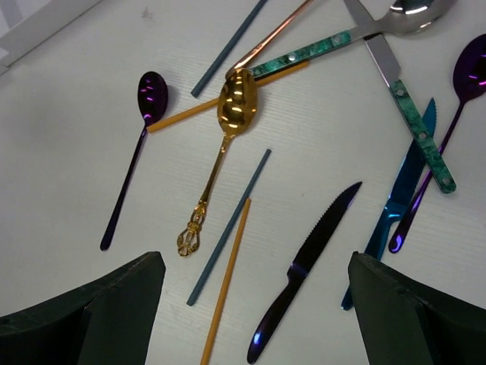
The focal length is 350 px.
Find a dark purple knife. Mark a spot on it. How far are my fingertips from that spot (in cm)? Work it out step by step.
Where the fingertips would meet: pixel (253, 260), depth: about 14.9 cm
Dark purple knife: pixel (316, 241), depth: about 34.5 cm
Forward = object depth - fingertip depth = 34.5 - 14.9 = 19.6 cm
Right of the fingertips: about 6.2 cm
Down from the fingertips: about 0.9 cm
Distance = sqrt(forward^2 + right^2 + down^2) = sqrt(19.6^2 + 6.2^2 + 0.9^2) = 20.6 cm
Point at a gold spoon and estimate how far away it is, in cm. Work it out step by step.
Pixel: (237, 97)
Edges: (194, 251), (247, 70)
Size in pixels = sqrt((247 - 194)^2 + (251 - 70)^2) = 189 px
Actual size: about 19.2 cm
Distance = focal length * actual size / size in pixels = 350 * 19.2 / 189 = 35.6 cm
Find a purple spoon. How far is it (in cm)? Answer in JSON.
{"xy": [482, 62], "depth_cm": 29.5}
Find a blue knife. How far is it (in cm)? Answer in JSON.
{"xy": [409, 176], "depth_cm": 32.5}
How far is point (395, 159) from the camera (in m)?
0.330
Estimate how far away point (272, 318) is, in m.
0.354
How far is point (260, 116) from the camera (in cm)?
36.1
